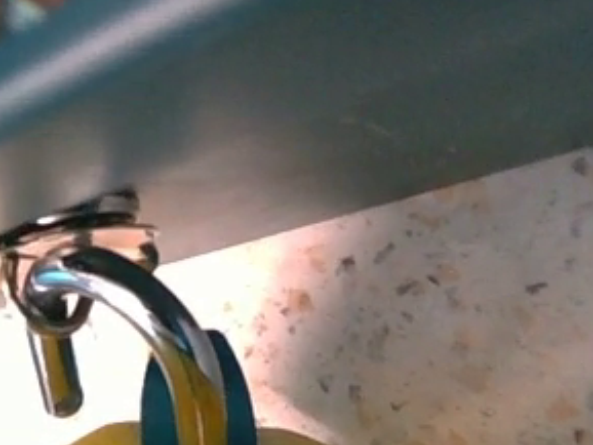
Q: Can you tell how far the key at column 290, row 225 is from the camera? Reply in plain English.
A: I can't tell, because I don't see any key.
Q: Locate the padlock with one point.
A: column 234, row 423
